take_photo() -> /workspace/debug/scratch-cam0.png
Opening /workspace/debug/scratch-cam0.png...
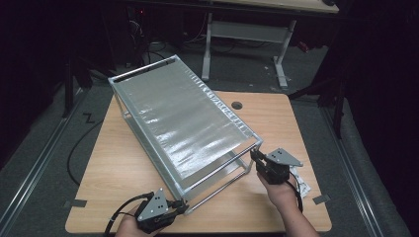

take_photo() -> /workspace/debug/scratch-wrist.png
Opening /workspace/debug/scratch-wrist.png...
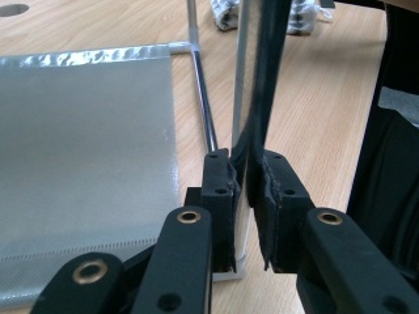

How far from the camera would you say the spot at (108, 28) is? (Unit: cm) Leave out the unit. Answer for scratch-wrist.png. 38.8
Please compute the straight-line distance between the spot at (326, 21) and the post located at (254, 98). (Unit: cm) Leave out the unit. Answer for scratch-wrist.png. 39.5
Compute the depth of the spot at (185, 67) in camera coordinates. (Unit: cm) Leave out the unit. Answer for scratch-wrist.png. 31.7
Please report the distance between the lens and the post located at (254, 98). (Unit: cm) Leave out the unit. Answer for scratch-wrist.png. 7.8
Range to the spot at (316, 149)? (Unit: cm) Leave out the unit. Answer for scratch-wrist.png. 23.0
